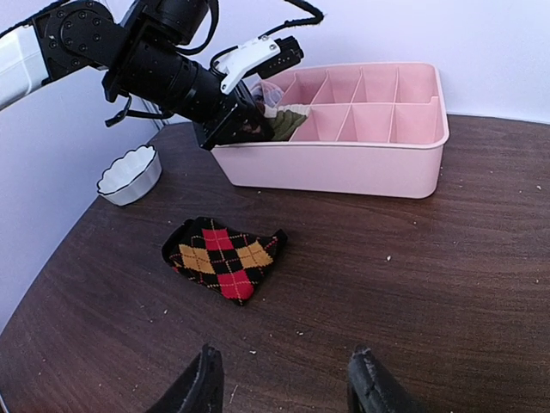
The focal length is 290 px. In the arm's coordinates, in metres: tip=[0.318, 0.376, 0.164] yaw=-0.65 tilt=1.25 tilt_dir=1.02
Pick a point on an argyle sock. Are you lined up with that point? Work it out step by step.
Argyle sock: at (226, 260)
Spot straight below the gripper: (340, 407)
Gap right in the picture ≈ -0.105 m
Gap up in the picture ≈ 0.164 m
Picture right, in the arm's axes = (cos(yaw), sin(yaw)) = (cos(-0.65), sin(-0.65)) = (0.796, -0.605)
Picture up, in the arm's axes = (-sin(yaw), cos(yaw)) = (0.605, 0.796)
Move = gap right · picture right + gap up · picture up = -0.105 · (0.796, -0.605) + 0.164 · (0.605, 0.796) = (0.016, 0.194) m
Goal = tip + move = (0.318, 0.376) + (0.016, 0.194) = (0.334, 0.570) m
Length of the move = √(0.016² + 0.194²) = 0.195 m
Lined up (within 0.02 m)? 0.195 ≥ 0.02, so no
